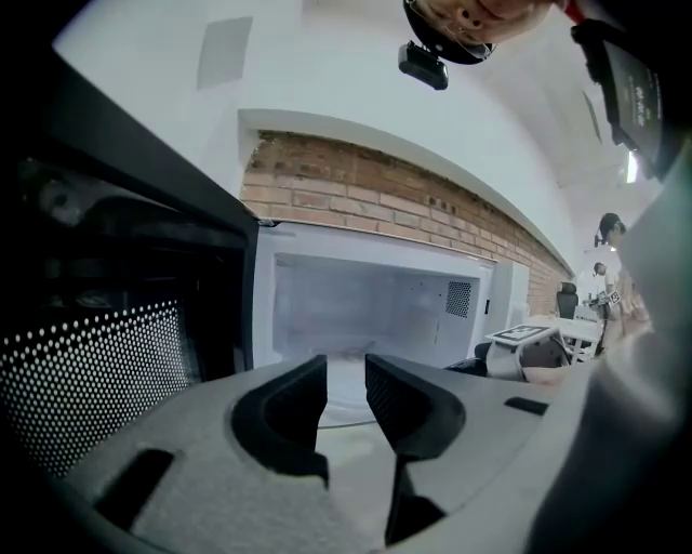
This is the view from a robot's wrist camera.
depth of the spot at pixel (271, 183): 18 inches
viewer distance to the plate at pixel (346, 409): 7 inches
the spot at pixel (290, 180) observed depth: 19 inches
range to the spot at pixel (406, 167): 23 inches
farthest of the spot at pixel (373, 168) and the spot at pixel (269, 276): the spot at pixel (373, 168)
